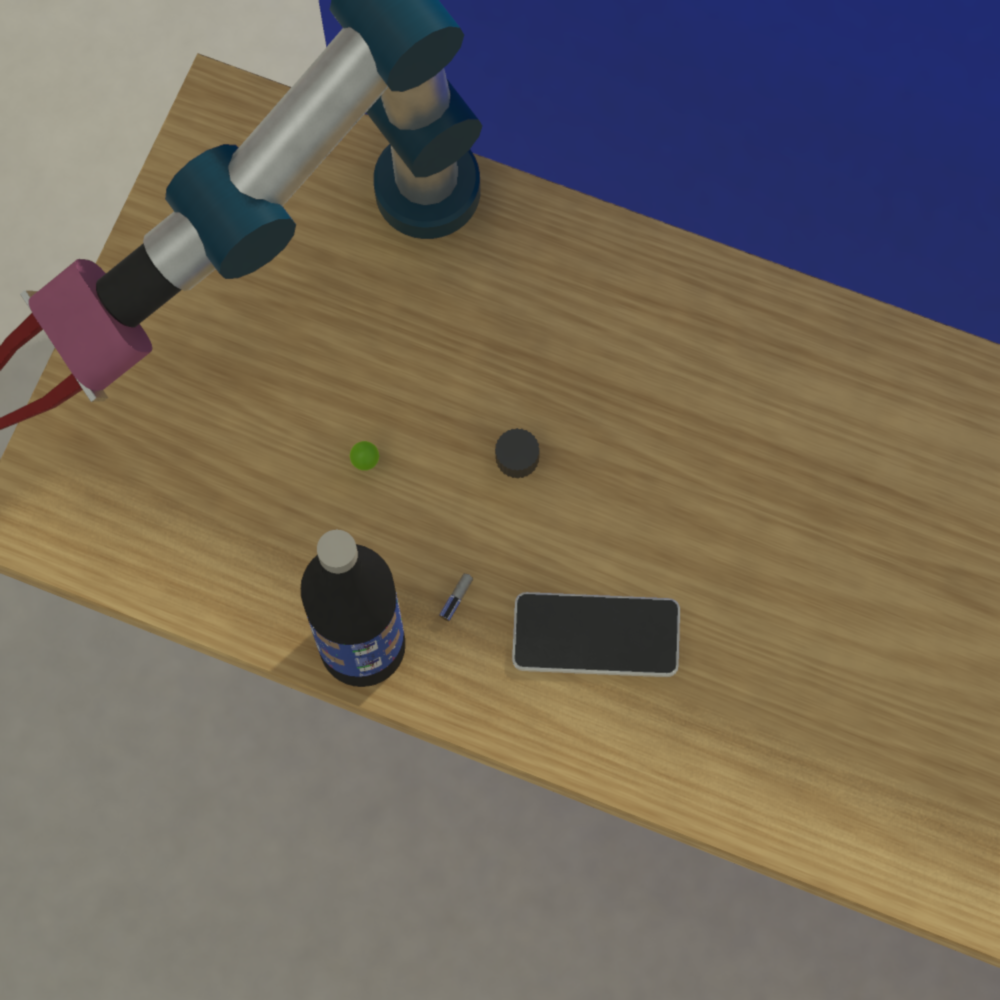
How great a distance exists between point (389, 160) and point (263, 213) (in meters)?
0.315

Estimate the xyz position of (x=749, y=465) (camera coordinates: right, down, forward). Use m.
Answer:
(0.223, -0.031, 2.258)

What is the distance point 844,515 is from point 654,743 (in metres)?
0.268

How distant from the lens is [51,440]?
7.462ft

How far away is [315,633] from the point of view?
2078mm

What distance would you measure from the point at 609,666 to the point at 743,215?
82.6 cm

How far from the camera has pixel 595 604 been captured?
2.213 meters

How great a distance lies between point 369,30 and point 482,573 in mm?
507

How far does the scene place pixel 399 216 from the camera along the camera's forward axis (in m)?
2.299

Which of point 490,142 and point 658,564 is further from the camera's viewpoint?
point 490,142

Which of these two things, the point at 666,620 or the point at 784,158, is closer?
the point at 666,620

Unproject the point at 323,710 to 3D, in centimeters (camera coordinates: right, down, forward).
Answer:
(-22.1, 26.4, 316.2)

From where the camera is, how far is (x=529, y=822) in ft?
10.225

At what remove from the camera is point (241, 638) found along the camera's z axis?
221.7cm

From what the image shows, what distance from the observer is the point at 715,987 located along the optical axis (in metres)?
3.053

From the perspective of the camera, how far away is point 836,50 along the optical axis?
2.428m

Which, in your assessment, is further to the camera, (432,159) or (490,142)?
(490,142)
